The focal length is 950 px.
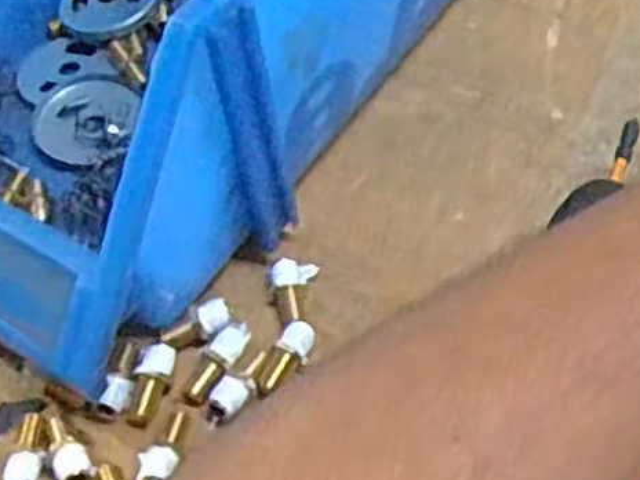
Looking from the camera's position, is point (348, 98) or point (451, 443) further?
point (348, 98)

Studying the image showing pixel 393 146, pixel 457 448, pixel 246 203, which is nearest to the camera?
pixel 457 448

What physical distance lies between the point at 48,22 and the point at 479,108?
21.7 centimetres

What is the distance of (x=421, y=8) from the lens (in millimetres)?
436

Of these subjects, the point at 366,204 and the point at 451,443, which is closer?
the point at 451,443

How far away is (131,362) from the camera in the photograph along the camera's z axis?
0.361m

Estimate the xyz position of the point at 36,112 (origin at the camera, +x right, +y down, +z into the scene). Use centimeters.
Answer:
(-13.1, -5.9, 44.1)

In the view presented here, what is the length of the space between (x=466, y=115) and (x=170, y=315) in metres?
0.164

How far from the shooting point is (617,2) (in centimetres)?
47.2

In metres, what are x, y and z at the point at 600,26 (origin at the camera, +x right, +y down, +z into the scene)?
(0.141, -0.107, 0.461)

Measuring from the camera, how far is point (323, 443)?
224 mm

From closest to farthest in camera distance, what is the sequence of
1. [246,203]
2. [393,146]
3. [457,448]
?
[457,448] < [246,203] < [393,146]

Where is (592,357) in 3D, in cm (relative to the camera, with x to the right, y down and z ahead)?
(6.3, 2.7, 22.1)

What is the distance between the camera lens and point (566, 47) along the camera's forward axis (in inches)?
17.87

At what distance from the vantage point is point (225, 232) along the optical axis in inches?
14.78

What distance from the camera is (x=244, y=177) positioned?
36.2 centimetres

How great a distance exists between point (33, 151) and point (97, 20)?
8.4 cm

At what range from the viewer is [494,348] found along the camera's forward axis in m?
0.227

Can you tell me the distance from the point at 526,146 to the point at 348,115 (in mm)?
81

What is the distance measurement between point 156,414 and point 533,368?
0.574 ft

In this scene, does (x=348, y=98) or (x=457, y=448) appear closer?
(x=457, y=448)

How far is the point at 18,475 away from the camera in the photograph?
1.101 feet

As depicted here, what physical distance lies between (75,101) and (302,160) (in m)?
0.119
